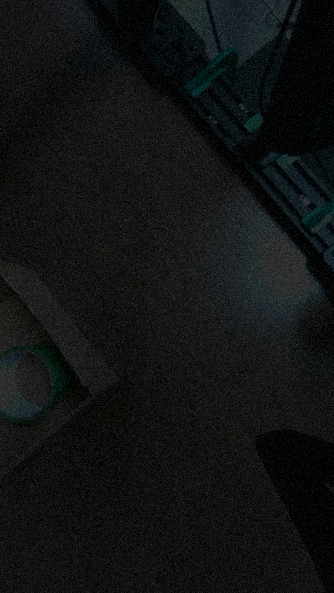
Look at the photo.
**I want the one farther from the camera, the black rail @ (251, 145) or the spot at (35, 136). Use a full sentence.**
As for the black rail @ (251, 145) and the spot at (35, 136), the farther away is the spot at (35, 136).

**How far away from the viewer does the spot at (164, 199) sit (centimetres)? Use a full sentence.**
The z-distance from the camera to the spot at (164, 199) is 40.3 centimetres.

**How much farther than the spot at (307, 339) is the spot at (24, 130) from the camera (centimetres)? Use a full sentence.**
Compared with the spot at (307, 339), the spot at (24, 130) is farther from the lens by 6.6 centimetres.

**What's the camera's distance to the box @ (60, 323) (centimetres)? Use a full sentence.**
The photo places the box @ (60, 323) at a depth of 35.6 centimetres.

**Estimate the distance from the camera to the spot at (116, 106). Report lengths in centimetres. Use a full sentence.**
From the lens, the spot at (116, 106) is about 42.2 centimetres away.

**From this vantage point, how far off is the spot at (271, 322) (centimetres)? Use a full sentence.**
The camera sees the spot at (271, 322) at a depth of 37.5 centimetres.

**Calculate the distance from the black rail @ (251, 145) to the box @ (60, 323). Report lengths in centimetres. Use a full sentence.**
The 3D distance between the black rail @ (251, 145) and the box @ (60, 323) comes to 31.6 centimetres.

